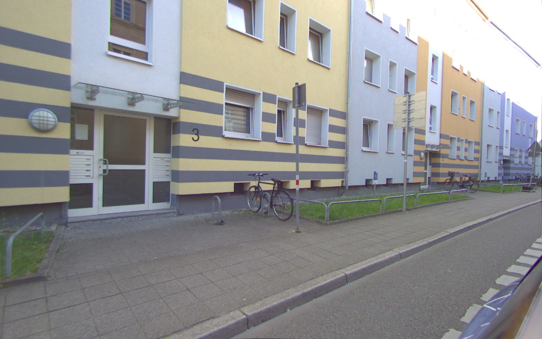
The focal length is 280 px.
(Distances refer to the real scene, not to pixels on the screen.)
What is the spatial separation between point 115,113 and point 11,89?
5.55 feet

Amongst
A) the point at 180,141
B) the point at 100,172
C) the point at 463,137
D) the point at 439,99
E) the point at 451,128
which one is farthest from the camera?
the point at 463,137

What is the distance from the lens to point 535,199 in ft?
43.0

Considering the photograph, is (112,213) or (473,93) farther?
(473,93)

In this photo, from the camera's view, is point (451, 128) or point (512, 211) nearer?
point (512, 211)

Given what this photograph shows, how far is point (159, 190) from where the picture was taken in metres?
6.63

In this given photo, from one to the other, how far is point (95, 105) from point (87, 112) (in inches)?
10.5

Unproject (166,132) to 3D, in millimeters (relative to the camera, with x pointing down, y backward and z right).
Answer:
(-783, -6815, -2451)

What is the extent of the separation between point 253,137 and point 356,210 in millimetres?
3414

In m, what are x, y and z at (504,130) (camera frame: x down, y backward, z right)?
(-2.89, -23.47, 19.84)

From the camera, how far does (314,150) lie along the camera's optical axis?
975 centimetres

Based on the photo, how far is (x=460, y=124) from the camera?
59.4ft

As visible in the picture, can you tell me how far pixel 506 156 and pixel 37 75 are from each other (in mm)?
31034

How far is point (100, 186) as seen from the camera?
587 centimetres

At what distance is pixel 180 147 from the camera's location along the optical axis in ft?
21.4

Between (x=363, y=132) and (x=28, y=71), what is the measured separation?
11806 mm

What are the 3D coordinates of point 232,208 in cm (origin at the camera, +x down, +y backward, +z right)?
(111, -763, -96)

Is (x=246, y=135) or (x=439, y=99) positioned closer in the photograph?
(x=246, y=135)

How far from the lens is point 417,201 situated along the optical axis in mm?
9473

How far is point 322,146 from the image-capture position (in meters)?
10.0

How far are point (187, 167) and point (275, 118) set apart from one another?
10.3 ft

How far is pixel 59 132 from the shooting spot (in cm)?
503

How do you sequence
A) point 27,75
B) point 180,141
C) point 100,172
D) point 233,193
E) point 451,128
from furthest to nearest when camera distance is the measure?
point 451,128, point 233,193, point 180,141, point 100,172, point 27,75
